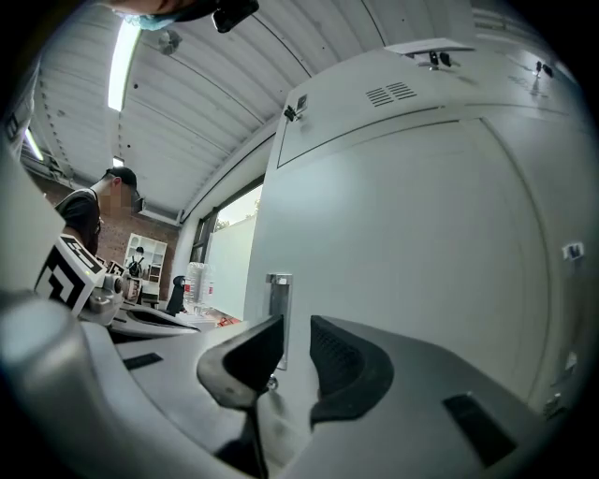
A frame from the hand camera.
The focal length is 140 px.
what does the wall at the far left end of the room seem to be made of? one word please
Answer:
brick
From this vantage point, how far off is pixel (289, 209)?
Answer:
17.3 cm.
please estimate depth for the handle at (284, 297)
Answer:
14.2 cm.
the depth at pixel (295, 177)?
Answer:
18.5 cm.
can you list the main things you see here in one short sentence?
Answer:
there's a gripper with black fingertips, a big pale metal cabinet, a person in a black cap, a cube with a black and white marker, a white shelf, a window and ceiling lights.
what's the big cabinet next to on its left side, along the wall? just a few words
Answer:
the window
